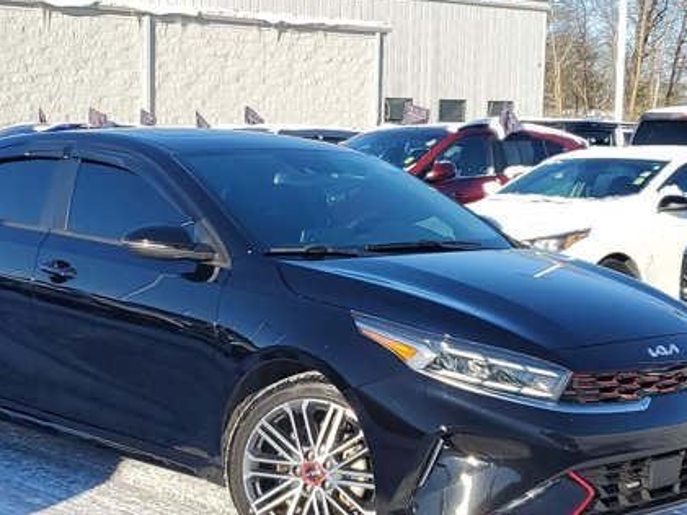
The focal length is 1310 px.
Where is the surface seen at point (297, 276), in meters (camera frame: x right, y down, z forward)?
(-0.17, 0.07, 4.92)

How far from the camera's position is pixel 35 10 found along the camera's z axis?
28.7 meters

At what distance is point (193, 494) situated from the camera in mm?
5637

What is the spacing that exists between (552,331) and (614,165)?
24.2ft

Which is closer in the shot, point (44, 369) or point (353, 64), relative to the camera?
point (44, 369)

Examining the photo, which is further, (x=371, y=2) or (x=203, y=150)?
(x=371, y=2)

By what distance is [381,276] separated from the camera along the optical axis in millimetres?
4915

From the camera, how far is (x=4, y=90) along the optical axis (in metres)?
28.4

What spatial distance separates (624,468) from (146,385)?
1.95m

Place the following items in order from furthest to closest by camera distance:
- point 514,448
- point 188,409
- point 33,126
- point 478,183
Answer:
point 33,126
point 478,183
point 188,409
point 514,448

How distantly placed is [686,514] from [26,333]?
9.77 ft

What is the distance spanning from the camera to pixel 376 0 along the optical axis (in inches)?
1511

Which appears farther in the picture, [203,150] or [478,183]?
[478,183]

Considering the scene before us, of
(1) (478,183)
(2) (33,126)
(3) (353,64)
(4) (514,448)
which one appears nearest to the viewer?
(4) (514,448)

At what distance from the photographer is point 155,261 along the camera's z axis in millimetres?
5347

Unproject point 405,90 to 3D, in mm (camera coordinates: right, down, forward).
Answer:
(1847, -4988, 39119)

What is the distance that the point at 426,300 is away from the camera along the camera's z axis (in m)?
4.66

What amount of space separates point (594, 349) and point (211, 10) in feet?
92.9

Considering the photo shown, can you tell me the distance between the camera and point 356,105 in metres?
35.6

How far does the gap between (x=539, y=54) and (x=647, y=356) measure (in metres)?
40.7

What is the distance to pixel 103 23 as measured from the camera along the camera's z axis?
98.4ft

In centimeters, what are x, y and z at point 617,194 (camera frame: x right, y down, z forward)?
(234, -54, 1124)

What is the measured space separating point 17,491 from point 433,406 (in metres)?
2.15
